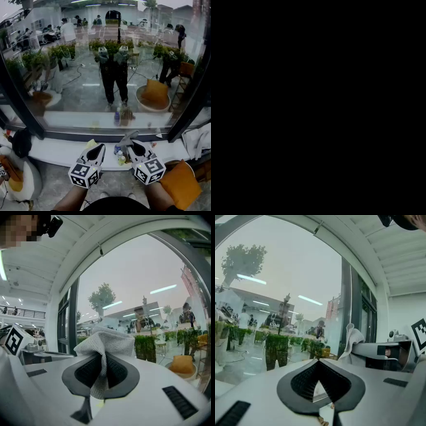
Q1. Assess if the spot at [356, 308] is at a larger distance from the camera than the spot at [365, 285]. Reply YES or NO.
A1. NO

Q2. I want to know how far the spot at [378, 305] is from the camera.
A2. 1.50 meters

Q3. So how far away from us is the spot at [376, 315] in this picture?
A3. 1.47 meters

